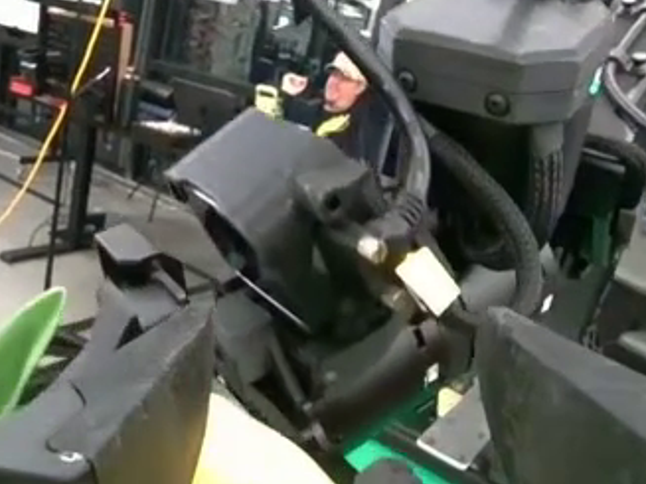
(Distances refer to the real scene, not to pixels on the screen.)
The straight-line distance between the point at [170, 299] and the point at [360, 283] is 8.1 cm.
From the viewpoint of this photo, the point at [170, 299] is 21.2 cm away.
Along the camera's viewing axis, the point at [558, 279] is 24.0 cm out.
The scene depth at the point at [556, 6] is 18.9 cm.
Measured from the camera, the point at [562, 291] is 24.6 cm away.
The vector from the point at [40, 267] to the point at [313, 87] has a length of 139.1 cm.
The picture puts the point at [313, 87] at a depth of 239.6 cm.
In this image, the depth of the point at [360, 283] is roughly 15.9 cm.
